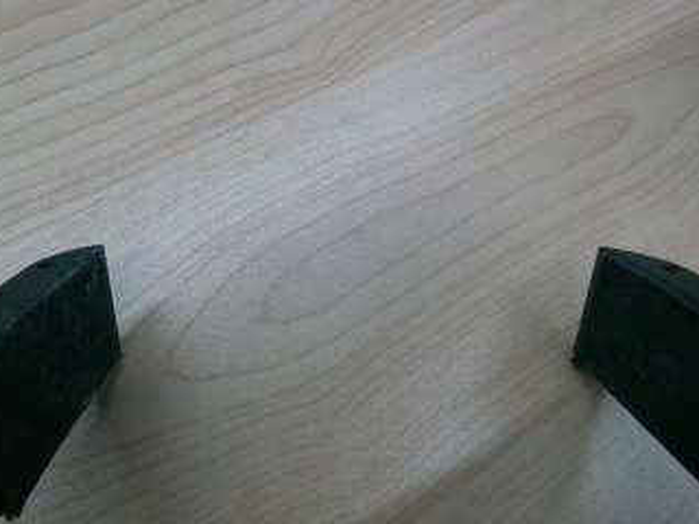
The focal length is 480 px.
Input: quick check: point 276,164 or point 97,429 closer to cam?
Output: Point 97,429
Input: distance from point 512,121 to point 407,337?
Output: 6.4cm
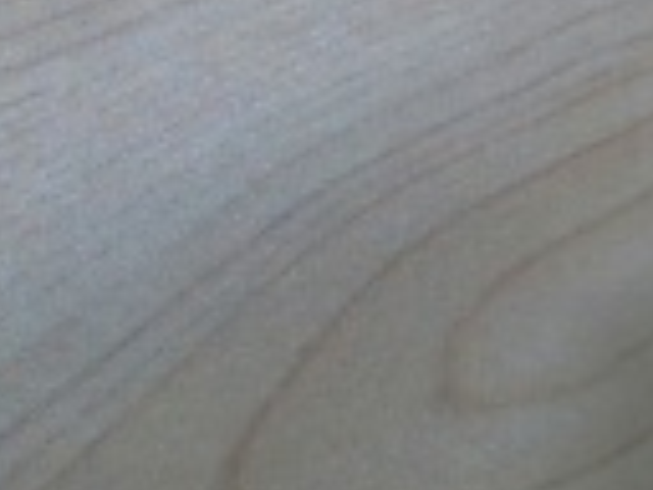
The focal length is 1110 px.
Input: quick check: point 497,7 or point 262,395 closer to cam?
Output: Point 262,395
Input: distance from point 43,58 to point 262,395?
Output: 4.1cm
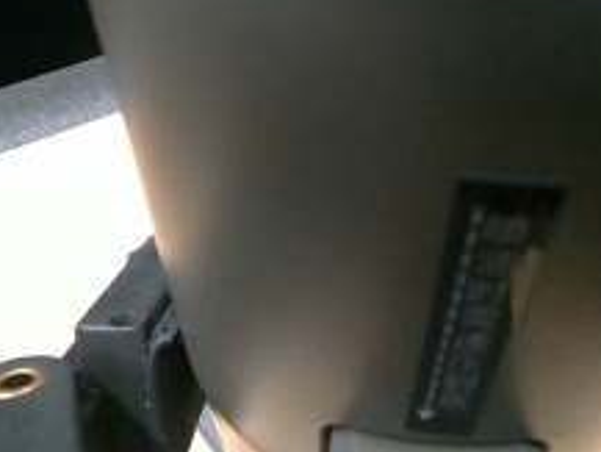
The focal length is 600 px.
Input: quick check: point 533,59 or point 73,31 closer to cam?
Output: Point 533,59
Input: distance from point 472,245 to point 54,101?
Output: 163.3cm
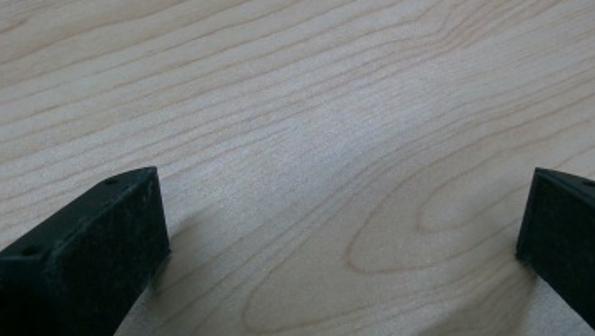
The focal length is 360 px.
Input: quick check: point 111,213 or point 47,19 closer to cam?
Output: Point 111,213
Input: distance from point 89,132 to point 131,183?
Output: 5.0cm
